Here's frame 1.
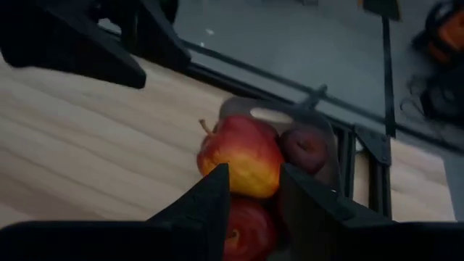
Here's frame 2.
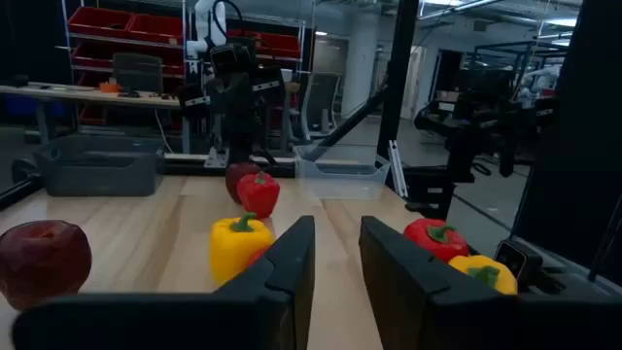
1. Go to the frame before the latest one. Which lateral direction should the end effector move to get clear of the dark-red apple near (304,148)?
left
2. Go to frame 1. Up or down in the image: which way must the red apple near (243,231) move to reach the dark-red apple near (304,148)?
up
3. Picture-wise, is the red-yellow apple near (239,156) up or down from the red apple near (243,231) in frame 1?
up
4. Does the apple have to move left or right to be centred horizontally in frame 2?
right
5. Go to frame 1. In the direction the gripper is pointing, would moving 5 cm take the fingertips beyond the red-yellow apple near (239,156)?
Nope.
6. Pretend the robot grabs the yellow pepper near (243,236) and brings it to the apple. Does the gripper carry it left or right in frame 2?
left
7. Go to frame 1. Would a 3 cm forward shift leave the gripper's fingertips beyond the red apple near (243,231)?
Nope.
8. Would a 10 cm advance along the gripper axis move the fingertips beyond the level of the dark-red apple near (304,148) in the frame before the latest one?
Nope.
